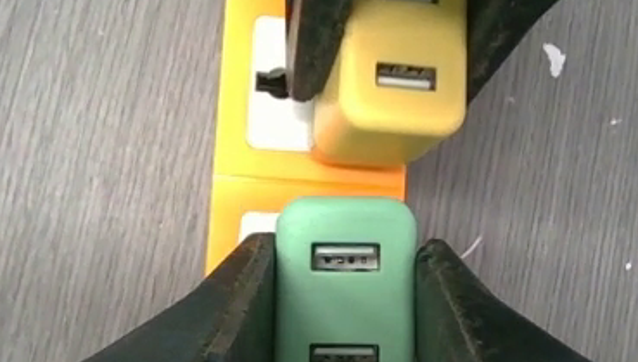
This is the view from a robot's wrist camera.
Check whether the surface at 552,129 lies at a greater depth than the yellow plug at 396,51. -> Yep.
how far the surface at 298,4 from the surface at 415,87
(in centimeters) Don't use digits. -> Three centimetres.
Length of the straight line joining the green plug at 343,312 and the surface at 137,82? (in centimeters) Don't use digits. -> Eleven centimetres.
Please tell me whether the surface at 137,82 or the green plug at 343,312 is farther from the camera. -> The surface at 137,82.
